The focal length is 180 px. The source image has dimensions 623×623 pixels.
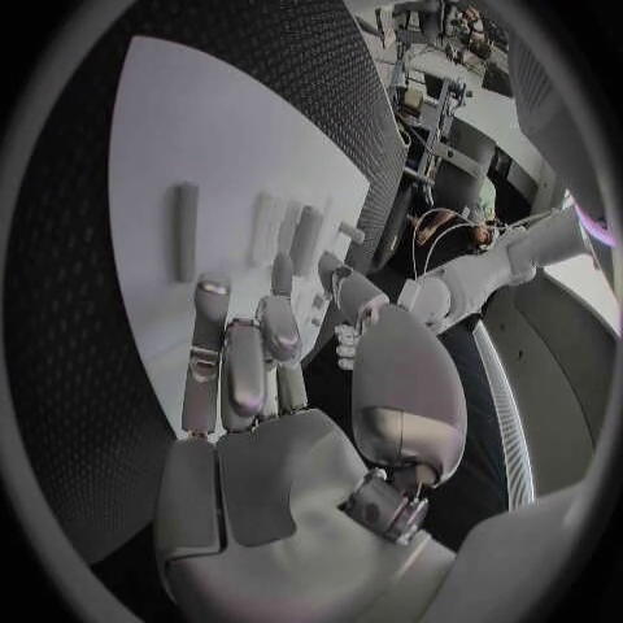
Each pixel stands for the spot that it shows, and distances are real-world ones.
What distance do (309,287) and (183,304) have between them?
0.20 meters

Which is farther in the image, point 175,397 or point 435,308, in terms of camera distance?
point 435,308

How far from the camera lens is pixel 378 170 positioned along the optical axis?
328mm

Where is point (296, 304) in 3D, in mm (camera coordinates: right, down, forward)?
(-17, -8, 282)

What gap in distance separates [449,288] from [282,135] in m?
0.41

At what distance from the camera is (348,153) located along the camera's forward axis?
8.33 inches

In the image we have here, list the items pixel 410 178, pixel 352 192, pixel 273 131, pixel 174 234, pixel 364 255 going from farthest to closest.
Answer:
pixel 410 178
pixel 364 255
pixel 352 192
pixel 273 131
pixel 174 234

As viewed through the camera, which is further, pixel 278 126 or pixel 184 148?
pixel 278 126

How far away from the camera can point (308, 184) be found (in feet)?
0.57

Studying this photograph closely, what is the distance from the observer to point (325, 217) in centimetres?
23.1

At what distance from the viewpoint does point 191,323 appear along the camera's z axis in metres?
0.13

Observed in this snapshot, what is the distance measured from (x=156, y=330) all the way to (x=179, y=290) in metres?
0.03

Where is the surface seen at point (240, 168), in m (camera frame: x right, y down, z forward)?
(-0.049, -0.085, 0.107)

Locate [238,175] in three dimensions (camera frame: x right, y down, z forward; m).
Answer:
(-0.051, -0.080, 0.108)

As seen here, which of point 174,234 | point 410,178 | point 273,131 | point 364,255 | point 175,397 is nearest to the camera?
point 174,234

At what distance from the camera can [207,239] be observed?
11.3 cm

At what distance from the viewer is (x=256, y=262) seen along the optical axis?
0.17 meters

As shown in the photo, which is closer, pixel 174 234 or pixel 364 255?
pixel 174 234

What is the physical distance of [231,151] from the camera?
0.310 ft

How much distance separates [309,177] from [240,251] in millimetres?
101

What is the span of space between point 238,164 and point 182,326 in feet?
0.37

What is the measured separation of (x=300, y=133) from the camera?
0.13 m

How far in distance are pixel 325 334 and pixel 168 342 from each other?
1.597 ft
